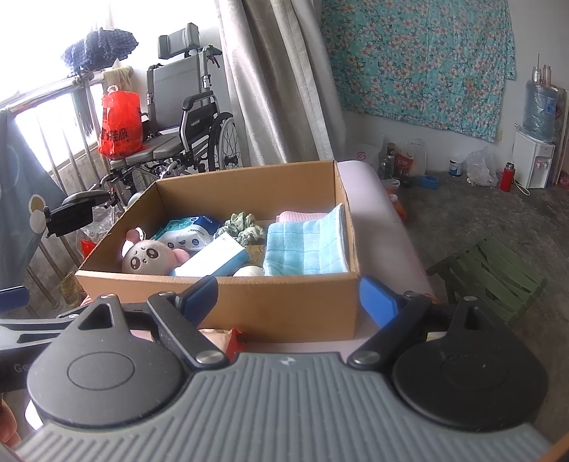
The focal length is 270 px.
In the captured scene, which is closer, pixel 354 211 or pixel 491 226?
pixel 354 211

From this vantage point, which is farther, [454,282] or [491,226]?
[491,226]

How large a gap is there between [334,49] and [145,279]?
156.2 centimetres

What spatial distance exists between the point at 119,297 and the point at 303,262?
259 mm

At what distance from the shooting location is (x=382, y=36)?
122.7 centimetres

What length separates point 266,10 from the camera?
74.9 cm

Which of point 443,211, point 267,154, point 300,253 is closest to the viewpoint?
point 300,253

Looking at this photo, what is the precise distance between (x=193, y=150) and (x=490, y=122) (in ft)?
6.332

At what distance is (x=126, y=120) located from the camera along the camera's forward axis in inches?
42.08

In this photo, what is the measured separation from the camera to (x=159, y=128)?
150.7cm

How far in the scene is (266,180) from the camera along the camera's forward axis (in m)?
0.495

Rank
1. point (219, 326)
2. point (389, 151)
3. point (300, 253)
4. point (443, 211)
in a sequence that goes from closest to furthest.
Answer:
point (219, 326)
point (300, 253)
point (443, 211)
point (389, 151)

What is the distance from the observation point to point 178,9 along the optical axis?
129.5cm

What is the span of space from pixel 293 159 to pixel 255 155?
158 mm

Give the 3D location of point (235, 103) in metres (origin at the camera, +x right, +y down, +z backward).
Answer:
(-0.265, -0.607, -1.277)

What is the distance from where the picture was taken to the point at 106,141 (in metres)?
1.066

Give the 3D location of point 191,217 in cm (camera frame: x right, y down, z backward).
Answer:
(-18.9, -0.5, -50.7)

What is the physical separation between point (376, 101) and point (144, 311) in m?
1.673

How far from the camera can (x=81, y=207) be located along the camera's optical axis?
2.782ft

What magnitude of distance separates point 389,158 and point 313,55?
914mm

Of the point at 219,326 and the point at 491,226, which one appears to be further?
the point at 491,226

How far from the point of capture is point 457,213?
1.253 meters

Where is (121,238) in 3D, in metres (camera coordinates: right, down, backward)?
(-0.293, 0.033, -0.409)
